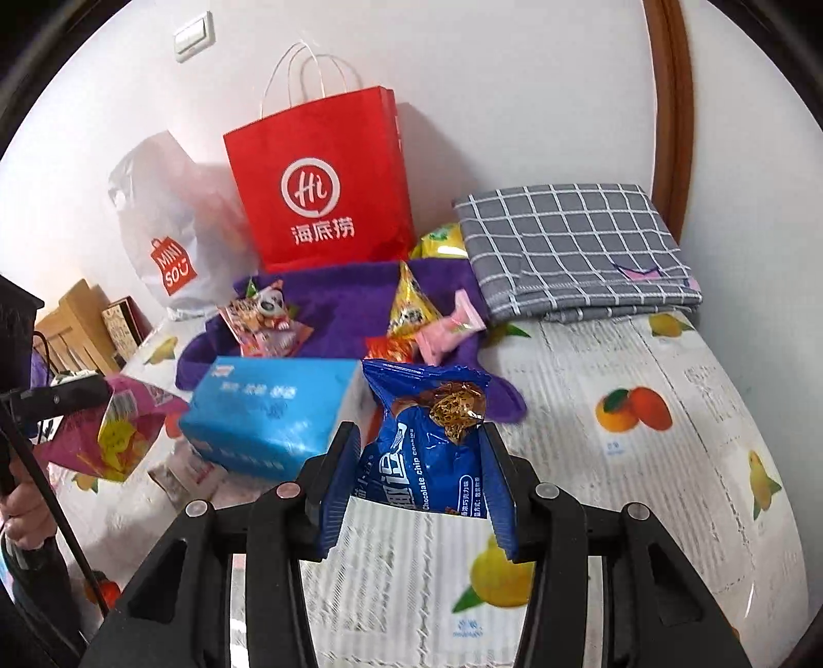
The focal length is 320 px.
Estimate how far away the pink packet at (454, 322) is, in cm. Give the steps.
Actual size ≈ 6.5 cm
Endpoints: (420, 350), (473, 307)
Size in the image = sqrt((473 - 420)^2 + (350 - 307)^2) = 68 px
Depth = focal length * actual size / size in the image = 320 * 6.5 / 68 = 30.6 cm
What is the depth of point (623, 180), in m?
0.41
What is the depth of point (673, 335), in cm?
29.2
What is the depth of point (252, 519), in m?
0.06
